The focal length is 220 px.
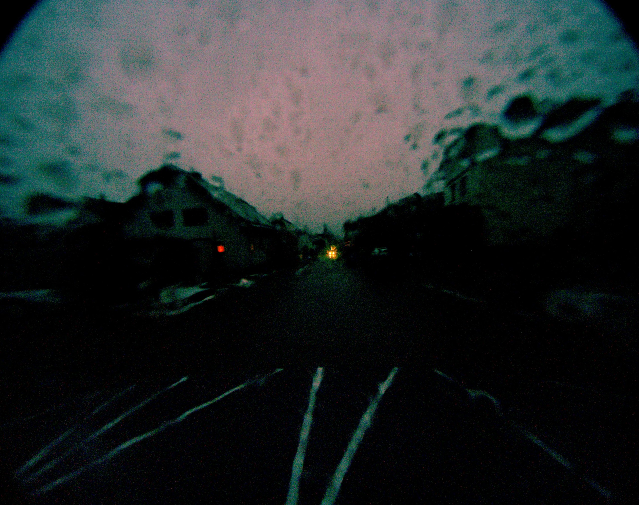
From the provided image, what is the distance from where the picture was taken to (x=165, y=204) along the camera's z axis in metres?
18.0

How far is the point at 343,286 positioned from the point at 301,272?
8043 mm

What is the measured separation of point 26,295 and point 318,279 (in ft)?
38.6

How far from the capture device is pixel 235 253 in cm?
1825

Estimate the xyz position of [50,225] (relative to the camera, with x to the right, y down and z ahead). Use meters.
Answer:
(-37.61, -4.03, 31.21)

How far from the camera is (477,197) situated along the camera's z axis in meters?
12.4

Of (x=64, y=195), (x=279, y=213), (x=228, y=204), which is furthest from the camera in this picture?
(x=279, y=213)

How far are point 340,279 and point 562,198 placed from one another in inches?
477

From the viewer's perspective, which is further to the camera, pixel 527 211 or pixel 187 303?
pixel 527 211

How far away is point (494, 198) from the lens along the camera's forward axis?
11793 millimetres

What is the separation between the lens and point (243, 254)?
718 inches

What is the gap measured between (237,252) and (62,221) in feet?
106

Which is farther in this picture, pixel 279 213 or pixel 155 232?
pixel 279 213

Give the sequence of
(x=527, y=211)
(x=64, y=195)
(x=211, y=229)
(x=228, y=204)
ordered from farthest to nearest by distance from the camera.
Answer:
(x=64, y=195)
(x=228, y=204)
(x=211, y=229)
(x=527, y=211)

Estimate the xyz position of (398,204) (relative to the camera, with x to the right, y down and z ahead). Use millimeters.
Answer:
(15993, -10382, 46038)

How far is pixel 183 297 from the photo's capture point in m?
6.98

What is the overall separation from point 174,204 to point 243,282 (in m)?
11.2

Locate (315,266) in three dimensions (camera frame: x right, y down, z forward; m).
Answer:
(-0.59, 1.47, 27.41)

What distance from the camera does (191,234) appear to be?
59.6 ft

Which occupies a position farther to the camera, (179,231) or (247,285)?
(179,231)

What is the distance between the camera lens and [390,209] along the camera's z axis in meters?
48.9

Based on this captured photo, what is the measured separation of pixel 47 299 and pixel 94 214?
1386 inches

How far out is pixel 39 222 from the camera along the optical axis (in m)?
30.6
